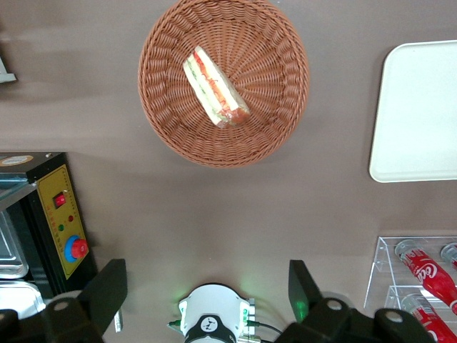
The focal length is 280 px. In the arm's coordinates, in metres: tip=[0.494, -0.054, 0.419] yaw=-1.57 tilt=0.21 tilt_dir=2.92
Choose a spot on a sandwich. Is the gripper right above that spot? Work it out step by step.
Sandwich: pixel (224, 105)
Where the gripper would land: (232, 126)
Gap right in the image ≈ -0.008 m
Gap up in the image ≈ 0.055 m
Image right, in the arm's axes = (cos(yaw), sin(yaw)) = (cos(-1.57), sin(-1.57)) = (0.001, -1.000)
Image up, in the arm's axes = (-sin(yaw), cos(yaw)) = (1.000, 0.001)
Move = gap right × image right + gap up × image up = -0.008 × (0.001, -1.000) + 0.055 × (1.000, 0.001) = (0.055, 0.008) m
New position = tip + move = (0.494, -0.054) + (0.055, 0.008) = (0.549, -0.046) m
Distance to move = √(0.055² + 0.008²) = 0.056 m
Lined up (within 0.02 m)? 0.056 ≥ 0.02, so no
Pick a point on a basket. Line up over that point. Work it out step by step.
Basket: pixel (246, 36)
Where the gripper would land: (232, 126)
Gap right in the image ≈ 0.025 m
Gap up in the image ≈ 0.159 m
Image right, in the arm's axes = (cos(yaw), sin(yaw)) = (cos(-1.57), sin(-1.57)) = (0.001, -1.000)
Image up, in the arm's axes = (-sin(yaw), cos(yaw)) = (1.000, 0.001)
Move = gap right × image right + gap up × image up = 0.025 × (0.001, -1.000) + 0.159 × (1.000, 0.001) = (0.159, -0.025) m
New position = tip + move = (0.494, -0.054) + (0.159, -0.025) = (0.653, -0.079) m
Distance to move = √(0.159² + (-0.025)²) = 0.161 m
Lined up already (within 0.02 m)? 0.161 ≥ 0.02, so no
